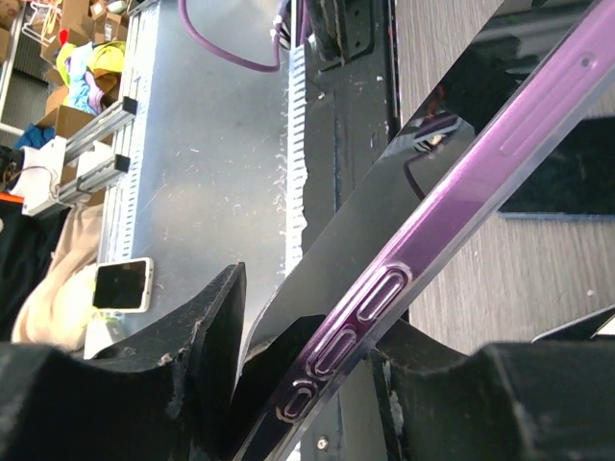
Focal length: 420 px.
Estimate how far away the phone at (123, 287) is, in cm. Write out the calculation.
Physical span ≈ 7.8 cm
Edge pixels: (123, 262), (123, 312)
Span in the image = 312 - 262 = 50 px
Distance from the camera = focal length × physical span / span in the image = 420 × 7.8 / 50 = 65.5 cm
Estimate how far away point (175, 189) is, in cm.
62.1
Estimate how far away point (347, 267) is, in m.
0.09
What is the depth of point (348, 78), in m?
0.44
